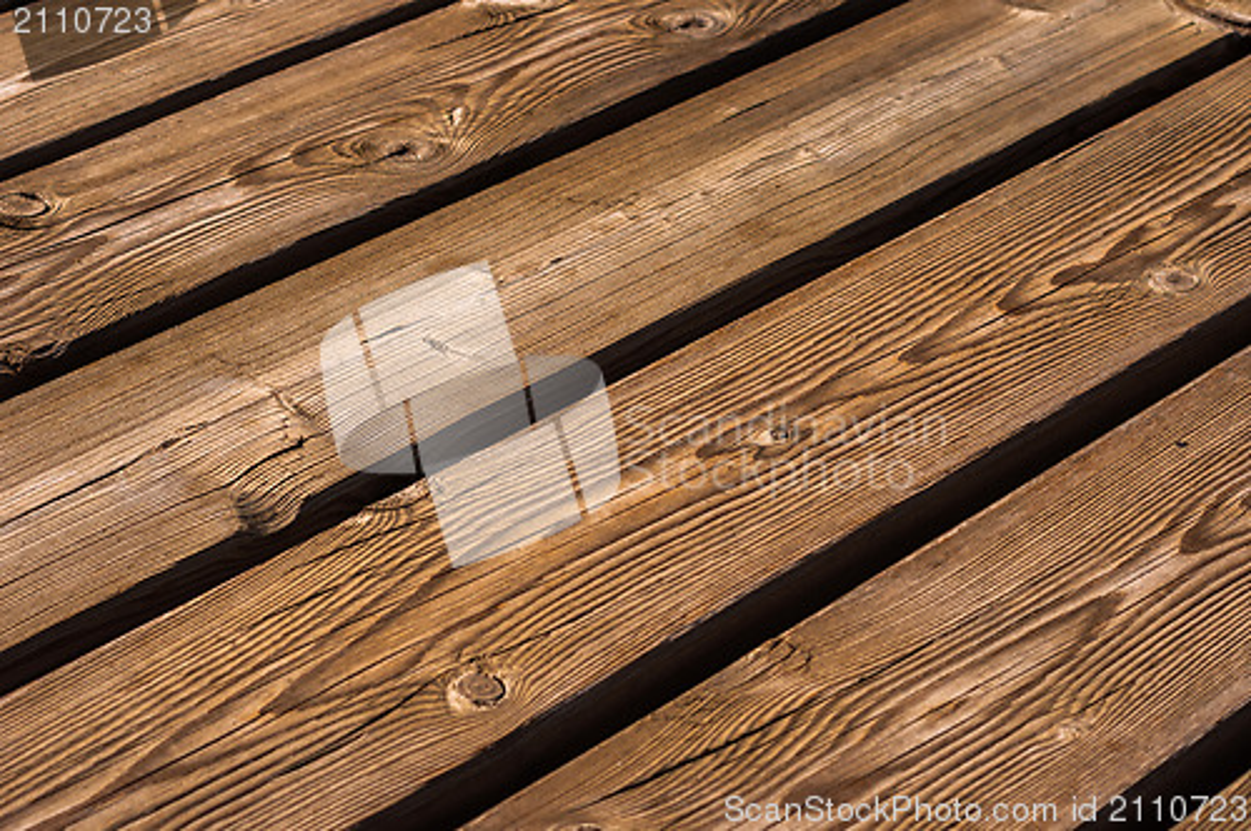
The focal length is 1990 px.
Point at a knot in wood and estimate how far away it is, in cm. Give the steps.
Position in the image: (391, 148)
Opposite edges: (336, 148), (444, 146)
Size in pixels = √((444 − 336)² + (148 − 146)²) = 108 px
True size ≈ 4.5 cm
Distance = focal length × true size ÷ size in pixels = 1990 × 4.5 ÷ 108 = 82.9 cm
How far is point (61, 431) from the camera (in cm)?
72.7
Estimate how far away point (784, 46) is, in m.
0.892
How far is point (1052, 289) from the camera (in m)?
0.776
